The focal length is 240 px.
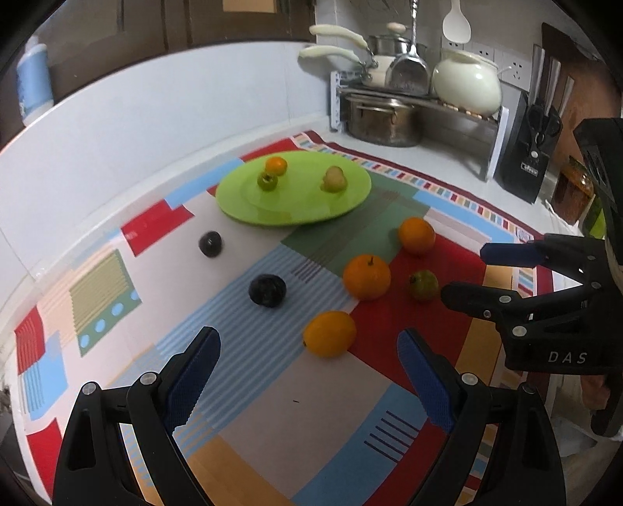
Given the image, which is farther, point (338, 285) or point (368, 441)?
point (338, 285)

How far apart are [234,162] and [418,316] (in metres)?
0.38

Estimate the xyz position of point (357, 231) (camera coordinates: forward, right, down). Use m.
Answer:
(0.268, 0.055, -0.037)

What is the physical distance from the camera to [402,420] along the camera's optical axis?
0.429 ft

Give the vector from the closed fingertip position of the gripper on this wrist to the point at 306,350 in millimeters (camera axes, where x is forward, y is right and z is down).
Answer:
(44, -2, 31)

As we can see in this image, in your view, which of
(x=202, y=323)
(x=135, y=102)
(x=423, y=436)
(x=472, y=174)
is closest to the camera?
(x=423, y=436)

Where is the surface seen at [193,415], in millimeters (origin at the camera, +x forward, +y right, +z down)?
(136, -85, 112)

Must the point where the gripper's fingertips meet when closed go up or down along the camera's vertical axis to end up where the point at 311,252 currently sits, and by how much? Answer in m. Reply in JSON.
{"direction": "up", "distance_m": 0.046}

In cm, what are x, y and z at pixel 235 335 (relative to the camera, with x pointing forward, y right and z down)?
(18.5, -6.0, 5.9)

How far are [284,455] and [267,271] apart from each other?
165mm

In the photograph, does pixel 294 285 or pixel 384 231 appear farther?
pixel 384 231

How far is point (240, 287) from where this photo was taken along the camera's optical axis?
21.9cm

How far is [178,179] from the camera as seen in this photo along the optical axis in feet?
1.08

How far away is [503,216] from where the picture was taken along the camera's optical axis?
293mm

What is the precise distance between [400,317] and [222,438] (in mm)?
170

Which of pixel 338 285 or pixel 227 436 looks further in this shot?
pixel 338 285

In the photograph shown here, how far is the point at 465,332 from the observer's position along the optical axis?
17.2 centimetres

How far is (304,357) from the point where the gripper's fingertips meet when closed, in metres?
0.05

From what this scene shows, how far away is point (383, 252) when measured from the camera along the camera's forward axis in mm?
243

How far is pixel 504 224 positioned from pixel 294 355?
356 mm

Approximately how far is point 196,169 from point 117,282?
0.22 meters

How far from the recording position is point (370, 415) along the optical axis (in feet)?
0.45

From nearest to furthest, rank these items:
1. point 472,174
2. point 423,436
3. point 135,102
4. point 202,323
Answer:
point 423,436 → point 202,323 → point 135,102 → point 472,174

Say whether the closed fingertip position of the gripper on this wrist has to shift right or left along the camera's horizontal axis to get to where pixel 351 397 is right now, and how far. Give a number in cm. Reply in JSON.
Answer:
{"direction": "right", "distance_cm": 3.0}

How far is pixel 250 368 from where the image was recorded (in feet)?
0.54

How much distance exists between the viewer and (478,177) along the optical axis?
38.9 cm
